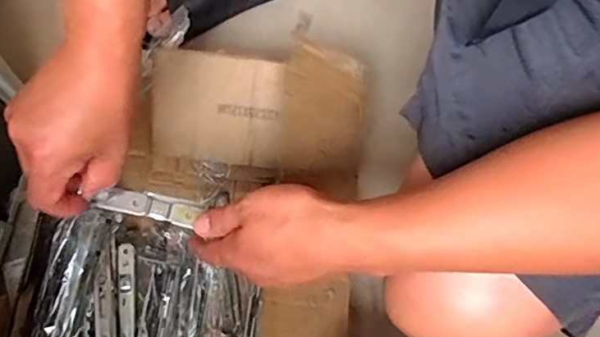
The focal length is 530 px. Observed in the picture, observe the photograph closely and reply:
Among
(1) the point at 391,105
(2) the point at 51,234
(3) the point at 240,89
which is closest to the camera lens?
(2) the point at 51,234

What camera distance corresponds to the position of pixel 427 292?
408 millimetres

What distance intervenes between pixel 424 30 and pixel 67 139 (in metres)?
0.592

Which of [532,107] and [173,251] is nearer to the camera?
[532,107]

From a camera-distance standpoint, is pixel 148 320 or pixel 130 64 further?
pixel 148 320

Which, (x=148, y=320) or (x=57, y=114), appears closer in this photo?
(x=57, y=114)

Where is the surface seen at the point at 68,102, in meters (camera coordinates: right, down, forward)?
(-0.169, -0.047, 0.373)

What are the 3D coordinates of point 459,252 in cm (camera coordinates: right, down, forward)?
(9.9, 5.4, 35.0)

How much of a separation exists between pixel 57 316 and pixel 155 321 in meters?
0.114

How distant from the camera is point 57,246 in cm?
57.7

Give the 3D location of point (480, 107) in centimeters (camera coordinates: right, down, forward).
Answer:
(13.4, -4.5, 42.1)

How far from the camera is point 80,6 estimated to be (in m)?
0.375

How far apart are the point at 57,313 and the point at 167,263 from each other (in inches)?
5.56

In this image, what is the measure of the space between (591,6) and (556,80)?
58mm

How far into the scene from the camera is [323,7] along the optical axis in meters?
0.810

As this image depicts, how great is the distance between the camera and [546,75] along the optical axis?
0.410 m

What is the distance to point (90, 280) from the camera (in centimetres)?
59.8

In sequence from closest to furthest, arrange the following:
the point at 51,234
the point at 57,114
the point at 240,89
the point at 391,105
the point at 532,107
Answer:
the point at 57,114 → the point at 532,107 → the point at 51,234 → the point at 240,89 → the point at 391,105

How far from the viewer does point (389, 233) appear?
0.359 metres

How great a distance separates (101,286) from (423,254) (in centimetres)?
42.2

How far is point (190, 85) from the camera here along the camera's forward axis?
0.628 metres

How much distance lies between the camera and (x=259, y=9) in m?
0.783

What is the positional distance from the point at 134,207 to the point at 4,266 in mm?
312
